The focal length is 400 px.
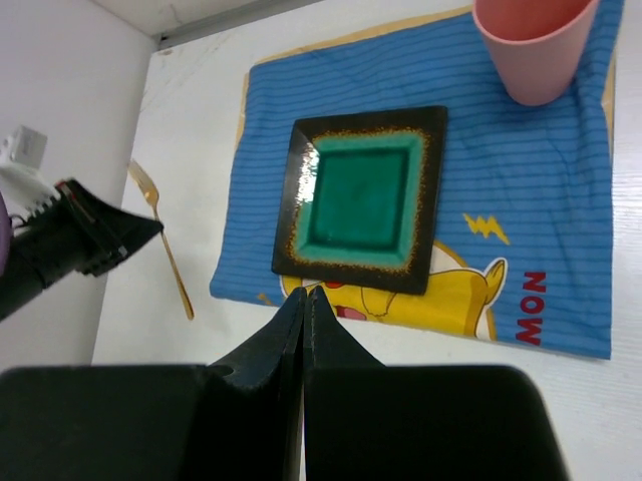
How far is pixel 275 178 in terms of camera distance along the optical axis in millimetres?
561

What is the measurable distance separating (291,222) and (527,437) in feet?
1.62

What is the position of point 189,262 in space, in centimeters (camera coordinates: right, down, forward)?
(-21.6, 3.0, 64.1)

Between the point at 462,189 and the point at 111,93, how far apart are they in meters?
0.70

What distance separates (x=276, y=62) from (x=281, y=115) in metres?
0.09

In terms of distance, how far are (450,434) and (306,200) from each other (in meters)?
0.49

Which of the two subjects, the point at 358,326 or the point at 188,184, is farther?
the point at 188,184

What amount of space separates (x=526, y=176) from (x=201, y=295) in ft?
1.55

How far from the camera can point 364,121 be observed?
18.91 inches

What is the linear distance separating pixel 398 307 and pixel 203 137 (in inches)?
17.72

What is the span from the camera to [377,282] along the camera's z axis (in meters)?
0.44

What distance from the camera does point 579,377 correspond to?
13.57 inches

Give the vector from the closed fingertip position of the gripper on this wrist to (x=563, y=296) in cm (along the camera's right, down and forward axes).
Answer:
(22.1, 2.8, 20.4)

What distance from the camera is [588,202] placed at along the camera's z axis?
346 mm

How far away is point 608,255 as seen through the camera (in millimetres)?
335

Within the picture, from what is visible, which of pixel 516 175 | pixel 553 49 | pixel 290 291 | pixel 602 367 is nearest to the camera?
pixel 553 49

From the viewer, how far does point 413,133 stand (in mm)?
445

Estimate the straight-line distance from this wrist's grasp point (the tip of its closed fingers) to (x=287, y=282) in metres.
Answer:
0.37

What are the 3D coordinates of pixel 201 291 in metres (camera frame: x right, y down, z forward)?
(-0.189, 0.074, 0.616)

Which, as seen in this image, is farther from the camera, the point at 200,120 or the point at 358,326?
the point at 200,120

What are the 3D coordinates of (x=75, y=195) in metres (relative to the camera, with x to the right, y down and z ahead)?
(-0.244, -0.047, 0.387)

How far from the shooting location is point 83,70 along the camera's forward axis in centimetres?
71.9

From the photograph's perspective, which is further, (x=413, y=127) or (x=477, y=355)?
(x=413, y=127)

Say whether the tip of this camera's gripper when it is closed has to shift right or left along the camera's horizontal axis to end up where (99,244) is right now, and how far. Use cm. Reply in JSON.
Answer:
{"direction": "left", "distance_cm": 21.6}

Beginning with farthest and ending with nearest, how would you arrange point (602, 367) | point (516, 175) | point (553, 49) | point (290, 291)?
point (290, 291), point (516, 175), point (602, 367), point (553, 49)

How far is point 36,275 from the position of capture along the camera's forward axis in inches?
13.84

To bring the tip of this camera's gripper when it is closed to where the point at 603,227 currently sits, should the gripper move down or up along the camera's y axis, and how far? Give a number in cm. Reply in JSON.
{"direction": "up", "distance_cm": 3.2}
